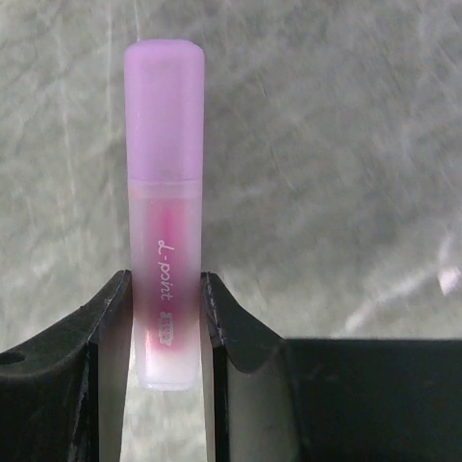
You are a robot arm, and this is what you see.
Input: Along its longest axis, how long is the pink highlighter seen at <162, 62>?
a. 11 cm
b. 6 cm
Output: a. 11 cm
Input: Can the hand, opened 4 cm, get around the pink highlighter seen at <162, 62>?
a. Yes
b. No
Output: a. Yes
